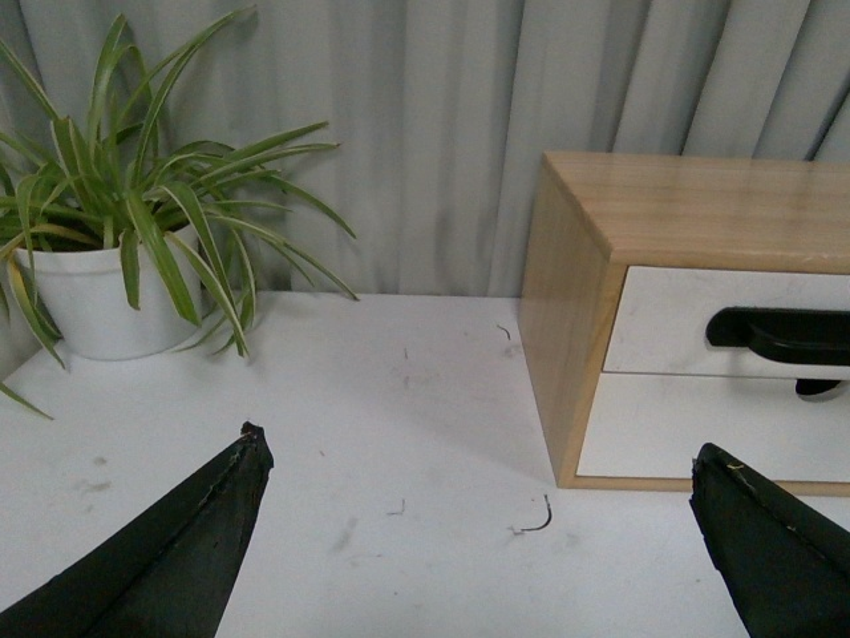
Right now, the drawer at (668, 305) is 0.28 metres from the gripper tips.
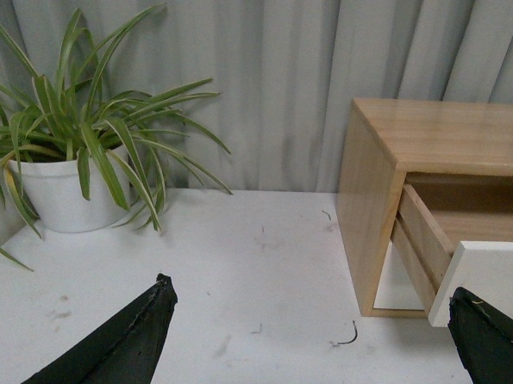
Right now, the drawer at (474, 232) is 0.33 metres from the gripper tips.
